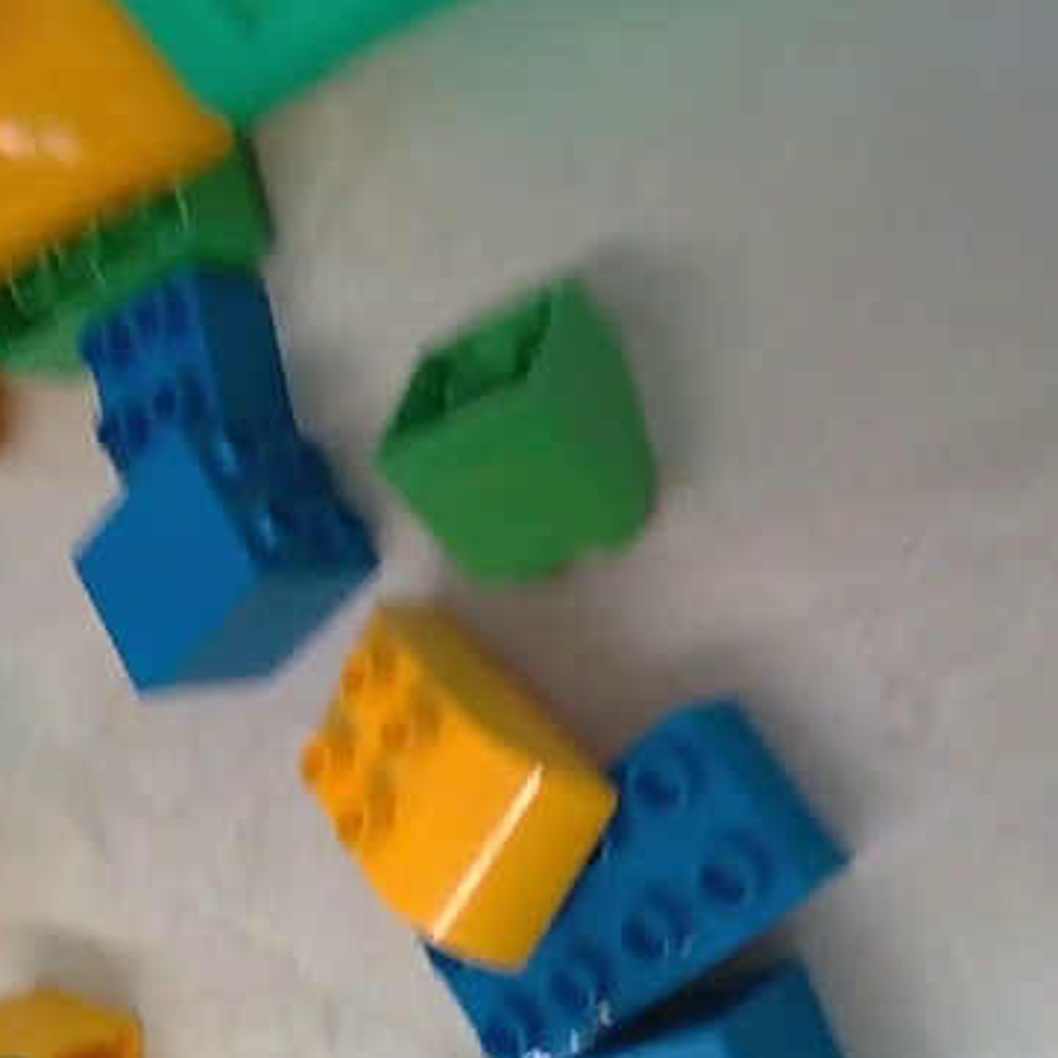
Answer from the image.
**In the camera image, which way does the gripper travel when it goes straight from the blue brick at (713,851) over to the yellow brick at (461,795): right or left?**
left

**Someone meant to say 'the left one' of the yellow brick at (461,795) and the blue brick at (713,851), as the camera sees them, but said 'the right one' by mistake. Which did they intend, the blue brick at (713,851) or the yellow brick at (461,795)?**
the yellow brick

